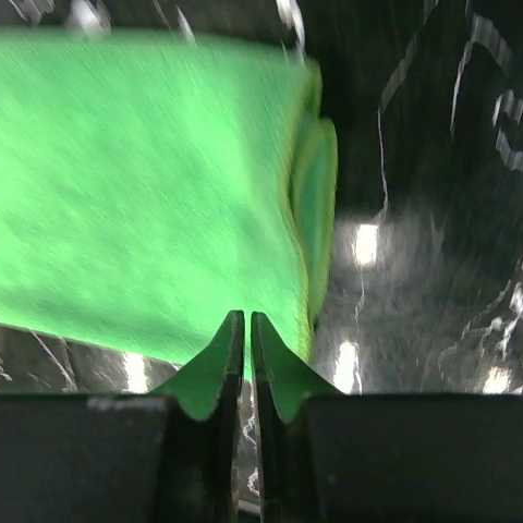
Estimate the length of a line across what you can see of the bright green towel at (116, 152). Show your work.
Real size ≈ 14.7 cm
Opposite edges: (115, 348), (118, 33)
Size in pixels = √((118 − 115)² + (348 − 33)²) = 315 px
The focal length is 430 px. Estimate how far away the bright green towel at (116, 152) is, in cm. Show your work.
Depth = focal length × real size ÷ size in pixels = 430 × 14.7 ÷ 315 = 20.1 cm
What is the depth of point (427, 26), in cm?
13.1
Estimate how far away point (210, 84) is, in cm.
15.1
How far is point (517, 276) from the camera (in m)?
0.16
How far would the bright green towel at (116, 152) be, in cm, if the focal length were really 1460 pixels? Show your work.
Depth = focal length × real size ÷ size in pixels = 1460 × 14.7 ÷ 315 = 68.1 cm
